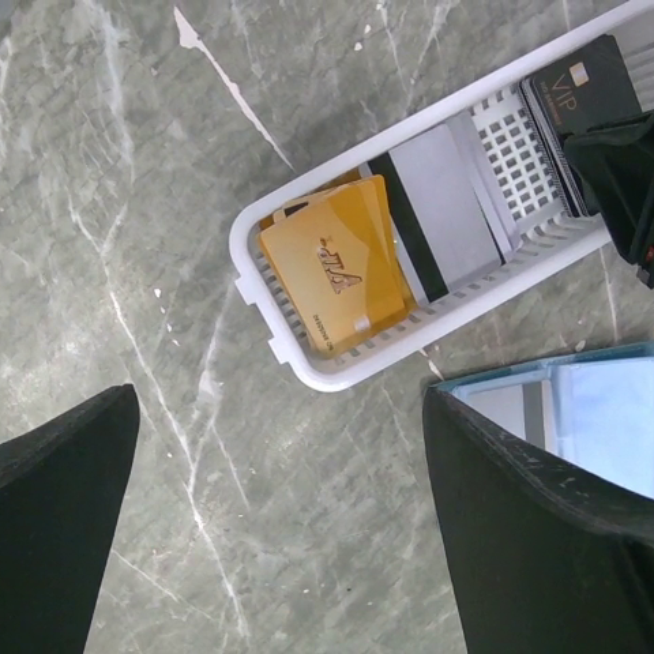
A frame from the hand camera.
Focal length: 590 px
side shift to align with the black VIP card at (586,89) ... 0.162 meters right
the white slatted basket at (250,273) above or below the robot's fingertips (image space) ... above
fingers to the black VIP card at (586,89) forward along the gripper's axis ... 0.231 meters
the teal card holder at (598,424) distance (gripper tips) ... 0.294 meters
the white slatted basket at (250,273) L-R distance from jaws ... 0.021 meters left
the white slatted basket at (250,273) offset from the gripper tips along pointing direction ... 0.125 meters
